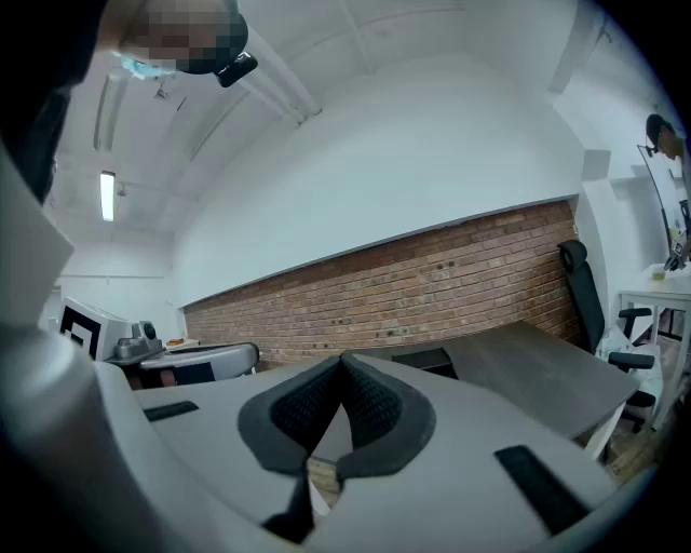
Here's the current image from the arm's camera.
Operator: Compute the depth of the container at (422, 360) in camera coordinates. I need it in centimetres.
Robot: 58.4 centimetres
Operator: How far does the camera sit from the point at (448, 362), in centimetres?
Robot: 50.5 centimetres
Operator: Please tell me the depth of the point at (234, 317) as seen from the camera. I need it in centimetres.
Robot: 164.8 centimetres
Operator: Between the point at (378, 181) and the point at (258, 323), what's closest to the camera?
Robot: The point at (378, 181)
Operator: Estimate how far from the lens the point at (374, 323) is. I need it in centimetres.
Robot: 102.1 centimetres
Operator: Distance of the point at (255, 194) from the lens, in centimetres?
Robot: 133.9 centimetres
